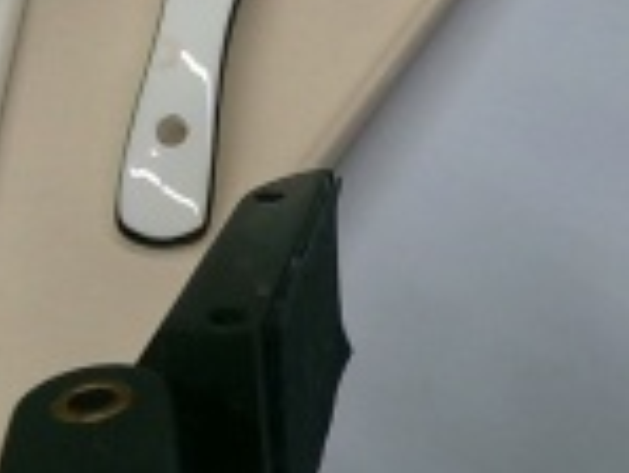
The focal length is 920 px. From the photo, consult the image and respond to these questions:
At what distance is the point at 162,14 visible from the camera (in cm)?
19.5

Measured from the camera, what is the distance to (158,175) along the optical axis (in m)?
0.180

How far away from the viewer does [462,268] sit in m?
0.173

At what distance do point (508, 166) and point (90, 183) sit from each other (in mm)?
82

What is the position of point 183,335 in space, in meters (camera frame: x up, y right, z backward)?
(-0.008, -0.010, -0.075)

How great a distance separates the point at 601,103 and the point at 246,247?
0.125 meters

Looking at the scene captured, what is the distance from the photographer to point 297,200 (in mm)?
98

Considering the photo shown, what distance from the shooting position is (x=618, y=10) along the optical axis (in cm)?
20.2

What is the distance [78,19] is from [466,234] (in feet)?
0.317

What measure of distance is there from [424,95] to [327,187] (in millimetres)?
95

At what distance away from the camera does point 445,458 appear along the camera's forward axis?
15.5 centimetres

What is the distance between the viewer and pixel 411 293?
17.1 centimetres

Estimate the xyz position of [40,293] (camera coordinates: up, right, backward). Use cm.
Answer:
(-1.0, -4.8, -17.3)

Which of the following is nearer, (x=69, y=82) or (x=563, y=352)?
(x=563, y=352)

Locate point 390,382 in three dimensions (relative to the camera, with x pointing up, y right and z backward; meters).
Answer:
(-0.026, 0.014, -0.163)

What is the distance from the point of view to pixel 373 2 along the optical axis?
203mm

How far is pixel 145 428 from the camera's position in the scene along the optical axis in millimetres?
69

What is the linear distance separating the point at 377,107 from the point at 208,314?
0.394 ft

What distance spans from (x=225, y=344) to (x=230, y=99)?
123 millimetres

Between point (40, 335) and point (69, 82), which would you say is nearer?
point (40, 335)
